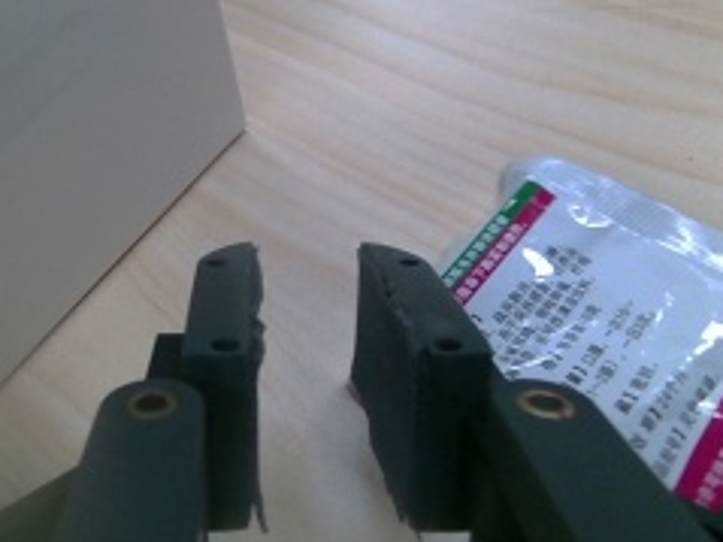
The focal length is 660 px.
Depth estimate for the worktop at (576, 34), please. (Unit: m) Depth: 0.190 meters.
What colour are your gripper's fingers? They are a very dark grey, close to black.
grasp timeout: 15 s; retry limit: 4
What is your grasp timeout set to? My grasp timeout is set to 15 seconds.
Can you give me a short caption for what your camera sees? An open dark gripper hovers over a pale wooden surface beside a shiny printed packet.
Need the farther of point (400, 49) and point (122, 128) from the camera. The farther one is point (400, 49).
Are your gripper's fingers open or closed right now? Open
